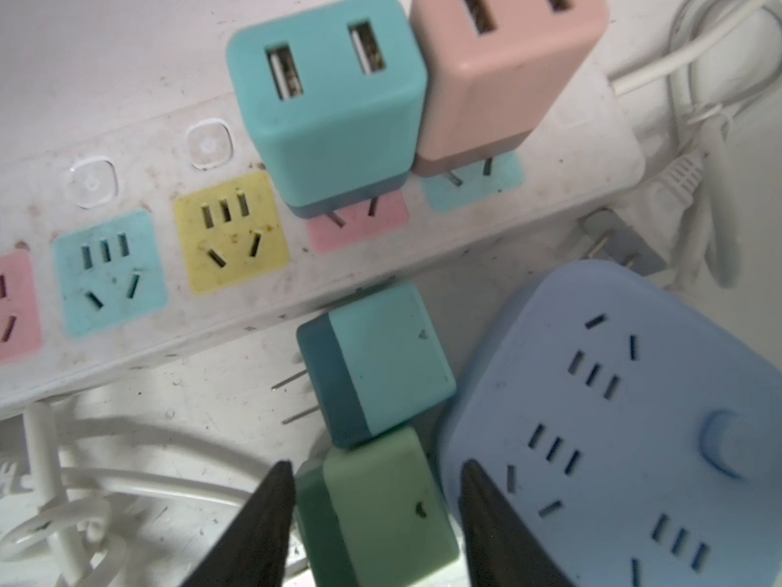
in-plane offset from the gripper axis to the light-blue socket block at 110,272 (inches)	left 3.5, up 1.7
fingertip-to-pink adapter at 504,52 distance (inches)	4.1
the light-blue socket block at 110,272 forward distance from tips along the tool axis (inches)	1.6
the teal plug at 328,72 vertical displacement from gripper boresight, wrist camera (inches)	up 3.7
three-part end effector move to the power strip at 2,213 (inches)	left 5.1, up 2.3, forward 2.1
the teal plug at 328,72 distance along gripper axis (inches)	0.8
